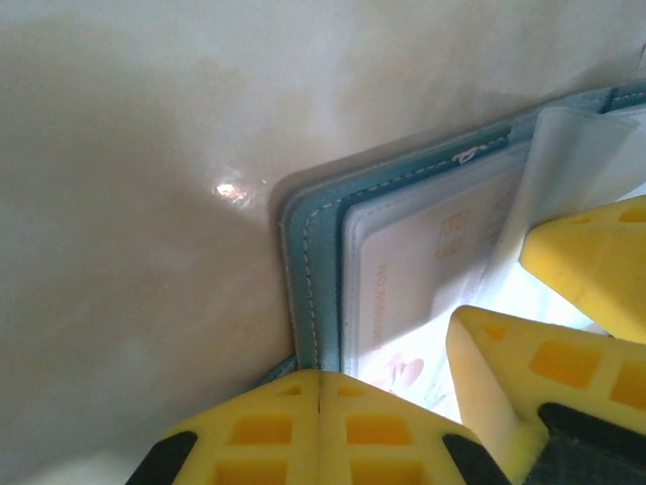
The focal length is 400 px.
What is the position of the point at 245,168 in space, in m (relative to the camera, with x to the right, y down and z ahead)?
(-0.011, -0.012, 0.061)

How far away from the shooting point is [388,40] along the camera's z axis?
2.54 inches

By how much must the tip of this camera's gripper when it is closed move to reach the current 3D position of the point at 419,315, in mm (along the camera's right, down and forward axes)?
(26, -16, 11)

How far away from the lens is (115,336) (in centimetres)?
6.3

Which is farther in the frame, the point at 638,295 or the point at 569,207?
the point at 569,207

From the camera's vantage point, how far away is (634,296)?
10.4 centimetres

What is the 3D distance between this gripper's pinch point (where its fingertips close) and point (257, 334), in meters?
0.024

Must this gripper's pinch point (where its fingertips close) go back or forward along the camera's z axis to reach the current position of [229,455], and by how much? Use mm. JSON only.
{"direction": "back", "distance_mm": 34}

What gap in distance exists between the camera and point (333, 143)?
6.9cm

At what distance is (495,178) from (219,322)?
0.238 ft

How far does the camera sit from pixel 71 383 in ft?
0.205

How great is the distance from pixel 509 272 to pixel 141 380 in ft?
0.362

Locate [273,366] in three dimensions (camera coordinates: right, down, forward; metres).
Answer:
(-0.010, 0.027, 0.090)

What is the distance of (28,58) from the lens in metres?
0.041

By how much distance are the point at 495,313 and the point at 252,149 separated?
0.220 feet

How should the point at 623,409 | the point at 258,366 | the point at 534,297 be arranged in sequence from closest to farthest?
the point at 623,409 < the point at 258,366 < the point at 534,297

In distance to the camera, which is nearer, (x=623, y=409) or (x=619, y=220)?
(x=623, y=409)

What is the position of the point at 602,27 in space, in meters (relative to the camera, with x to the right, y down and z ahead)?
(0.071, -0.054, 0.097)

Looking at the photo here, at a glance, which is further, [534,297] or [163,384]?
[534,297]

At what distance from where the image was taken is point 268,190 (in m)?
0.066

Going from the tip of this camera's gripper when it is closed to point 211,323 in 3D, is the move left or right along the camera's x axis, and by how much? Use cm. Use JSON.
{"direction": "left", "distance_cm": 2.0}

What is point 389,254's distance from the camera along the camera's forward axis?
8.5 centimetres

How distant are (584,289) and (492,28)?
78mm

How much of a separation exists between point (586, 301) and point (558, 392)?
2.41 inches

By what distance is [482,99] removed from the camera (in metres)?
0.085

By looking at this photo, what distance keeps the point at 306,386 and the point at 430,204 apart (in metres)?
0.047

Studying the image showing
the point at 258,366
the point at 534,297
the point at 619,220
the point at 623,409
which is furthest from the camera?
the point at 534,297
